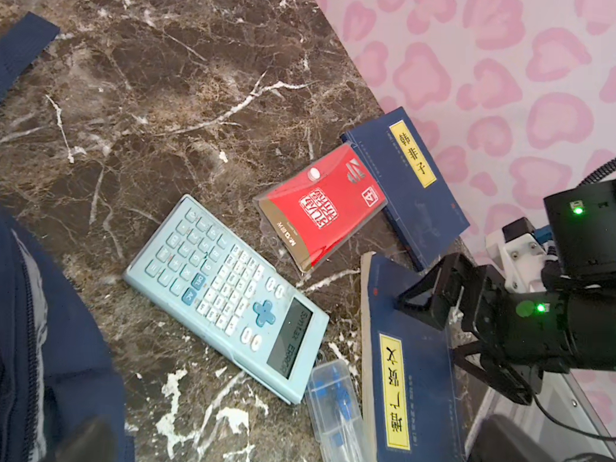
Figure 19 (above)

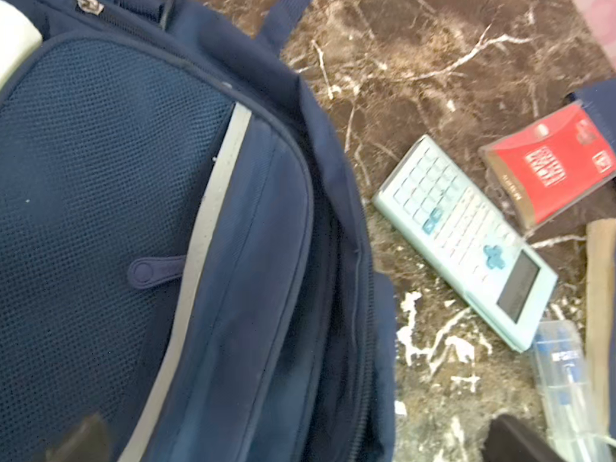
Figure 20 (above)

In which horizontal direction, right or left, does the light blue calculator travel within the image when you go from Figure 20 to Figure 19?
left

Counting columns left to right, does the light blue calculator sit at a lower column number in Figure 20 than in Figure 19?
no

